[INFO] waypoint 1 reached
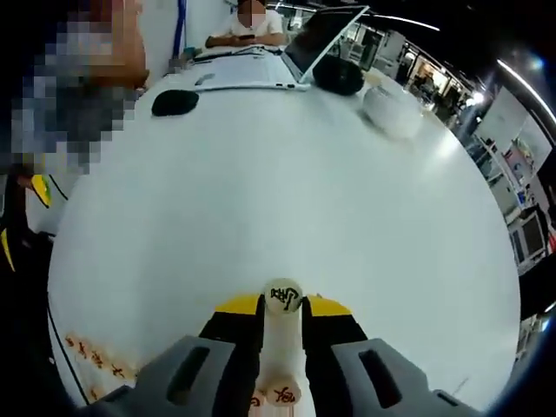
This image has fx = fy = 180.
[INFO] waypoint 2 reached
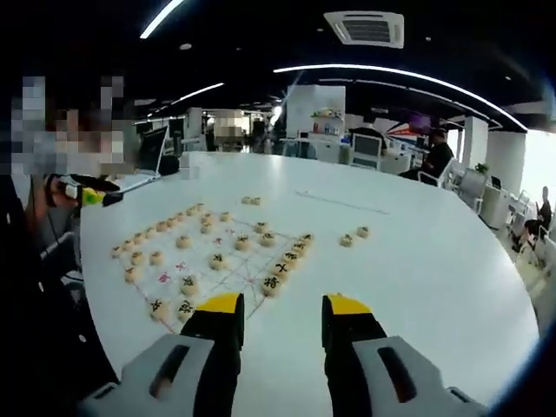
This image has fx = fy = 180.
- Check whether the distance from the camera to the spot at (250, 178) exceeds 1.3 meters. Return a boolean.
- False
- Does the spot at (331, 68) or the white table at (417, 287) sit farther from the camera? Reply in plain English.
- Given the spot at (331, 68) and the white table at (417, 287), the farther one from the lens is the spot at (331, 68).
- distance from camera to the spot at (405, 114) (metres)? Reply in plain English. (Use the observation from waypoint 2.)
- From the lens, the spot at (405, 114) is about 4.059 meters away.
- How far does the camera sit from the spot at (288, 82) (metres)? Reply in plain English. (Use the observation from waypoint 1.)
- The camera is separated from the spot at (288, 82) by 0.324 meters.
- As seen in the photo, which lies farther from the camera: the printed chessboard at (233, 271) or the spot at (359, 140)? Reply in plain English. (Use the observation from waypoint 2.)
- Of the pair the printed chessboard at (233, 271) and the spot at (359, 140), the one farther out is the spot at (359, 140).
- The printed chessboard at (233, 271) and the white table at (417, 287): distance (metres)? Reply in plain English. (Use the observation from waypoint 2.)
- The printed chessboard at (233, 271) and the white table at (417, 287) sit about 0.276 meters from each other.
